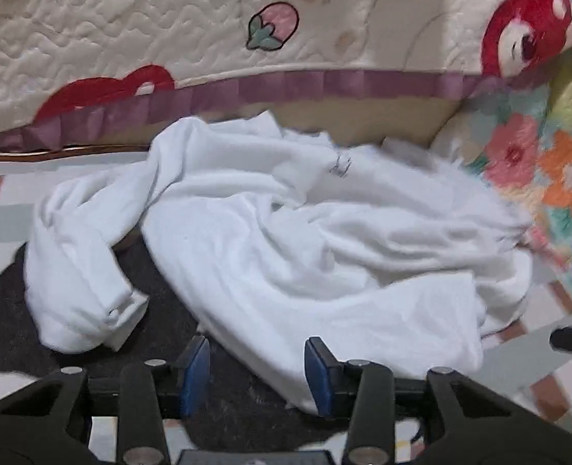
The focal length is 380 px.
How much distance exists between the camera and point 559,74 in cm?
58.6

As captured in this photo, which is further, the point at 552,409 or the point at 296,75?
the point at 296,75

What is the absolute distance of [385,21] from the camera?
0.480 m

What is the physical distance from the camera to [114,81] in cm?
42.5

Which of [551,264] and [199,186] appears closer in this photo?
[199,186]

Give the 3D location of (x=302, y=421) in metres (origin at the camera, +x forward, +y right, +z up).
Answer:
(0.267, 0.015, -0.142)

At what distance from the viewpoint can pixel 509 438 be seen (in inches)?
2.30

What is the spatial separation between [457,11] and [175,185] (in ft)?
1.633

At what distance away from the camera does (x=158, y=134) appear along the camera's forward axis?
0.495 meters

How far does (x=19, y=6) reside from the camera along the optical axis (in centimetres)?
31.0

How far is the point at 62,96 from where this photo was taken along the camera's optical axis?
0.408 meters

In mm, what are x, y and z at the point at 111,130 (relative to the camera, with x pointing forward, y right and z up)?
(463, -229, 140)

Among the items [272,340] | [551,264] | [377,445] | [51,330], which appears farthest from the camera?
[551,264]

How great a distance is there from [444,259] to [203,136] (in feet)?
1.069

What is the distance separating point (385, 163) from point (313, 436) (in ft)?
1.241

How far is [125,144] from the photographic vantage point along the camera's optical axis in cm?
48.4

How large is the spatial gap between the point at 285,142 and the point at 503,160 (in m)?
0.486

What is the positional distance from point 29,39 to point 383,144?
1.825 ft

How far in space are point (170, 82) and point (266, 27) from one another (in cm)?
14.2

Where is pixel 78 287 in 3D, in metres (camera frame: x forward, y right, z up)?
(0.254, -0.153, -0.039)

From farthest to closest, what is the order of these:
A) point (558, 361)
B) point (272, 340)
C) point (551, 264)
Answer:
point (551, 264) > point (558, 361) > point (272, 340)

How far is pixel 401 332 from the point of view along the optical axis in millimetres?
352

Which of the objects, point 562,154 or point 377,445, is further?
point 562,154
